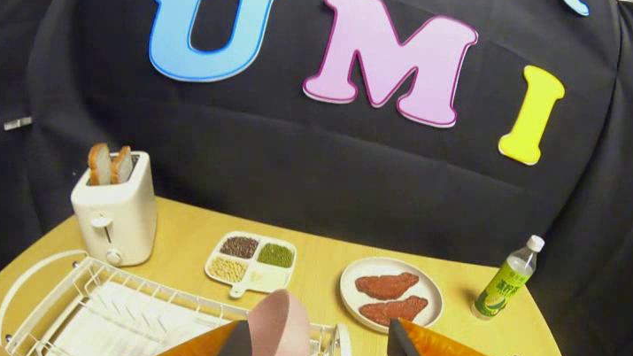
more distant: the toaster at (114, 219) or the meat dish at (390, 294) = meat dish
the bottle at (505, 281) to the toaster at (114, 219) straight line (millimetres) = 664
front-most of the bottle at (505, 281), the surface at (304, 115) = bottle at (505, 281)
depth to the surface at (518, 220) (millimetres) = 710
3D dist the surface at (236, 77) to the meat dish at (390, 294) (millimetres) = 582
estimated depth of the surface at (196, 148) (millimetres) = 643
